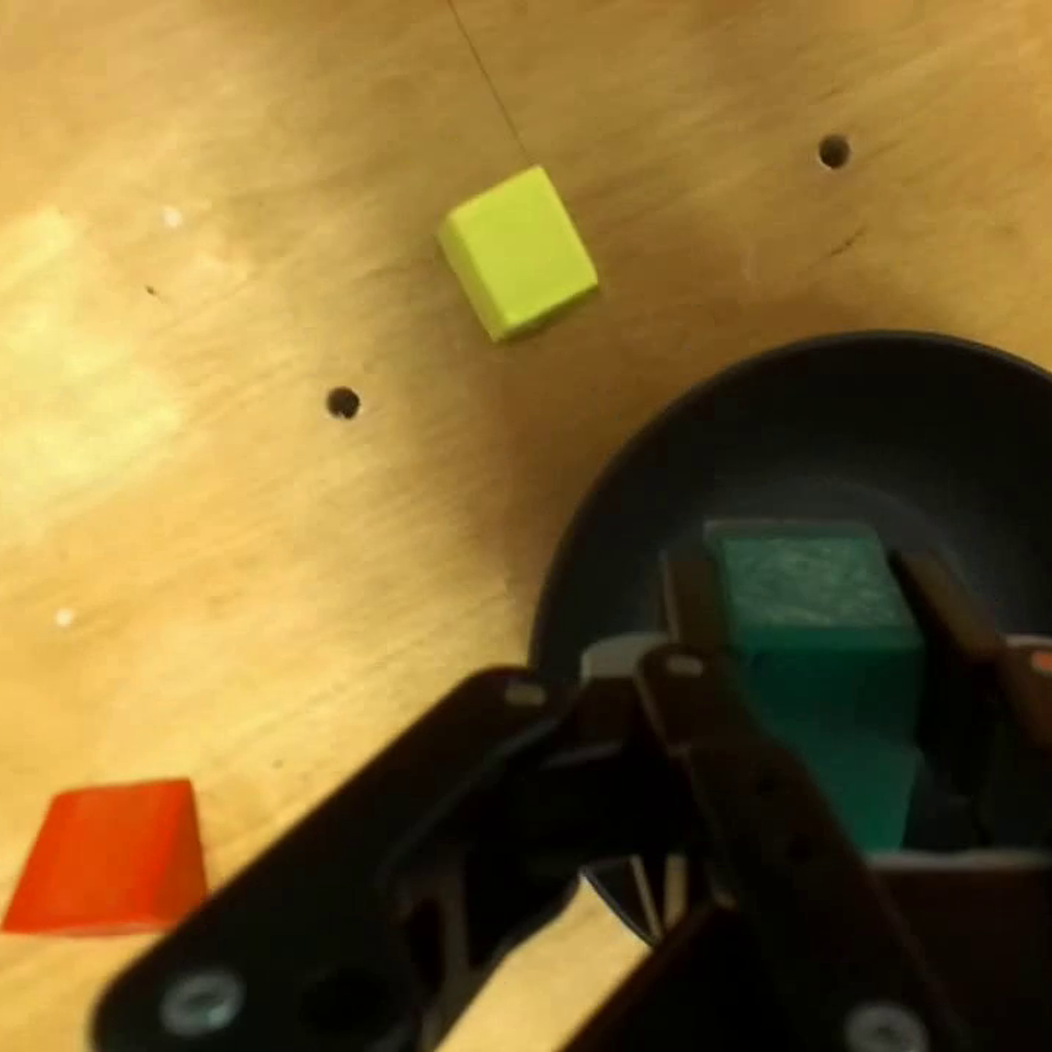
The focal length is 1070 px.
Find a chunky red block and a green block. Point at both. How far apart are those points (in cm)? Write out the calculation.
Chunky red block: pixel (111, 881), depth ≈ 29.1 cm
Green block: pixel (520, 260), depth ≈ 27.8 cm
Offset across the image ≈ 20.0 cm
Depth offset = 29.1 - 27.8 = 1.3 cm
Straight-line distance = √(offset across the image² + depth offset²) = √(20.0² + 1.3²) = 20.0 cm
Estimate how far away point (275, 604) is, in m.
0.315
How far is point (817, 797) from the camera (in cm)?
9.5
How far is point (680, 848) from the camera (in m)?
0.100
